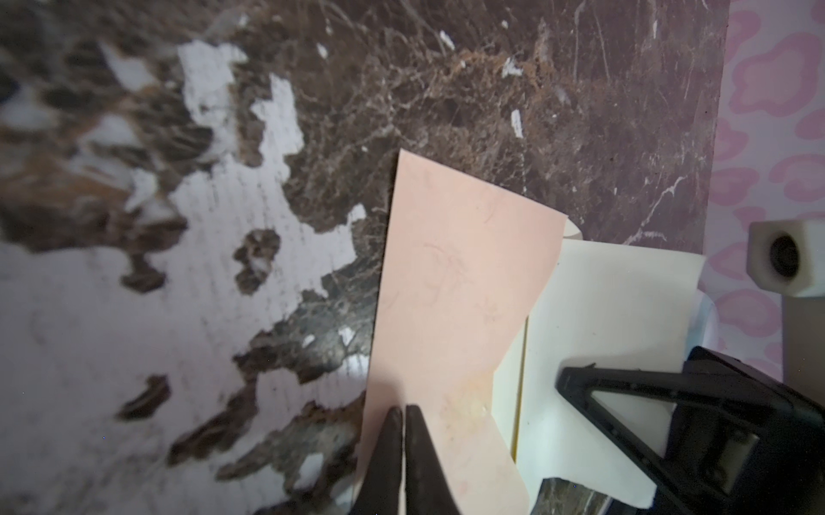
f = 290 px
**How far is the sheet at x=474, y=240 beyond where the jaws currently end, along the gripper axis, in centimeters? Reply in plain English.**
Ignoring sideways offset, the sheet at x=474, y=240 is ahead of the fingertips along the approach axis by 4.1 centimeters.

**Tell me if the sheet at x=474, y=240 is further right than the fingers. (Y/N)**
Y

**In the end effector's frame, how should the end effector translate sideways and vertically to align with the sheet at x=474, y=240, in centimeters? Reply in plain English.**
The alignment correction needed for the sheet at x=474, y=240 in the gripper's own frame is 2.9 centimeters right and 4.3 centimeters up.

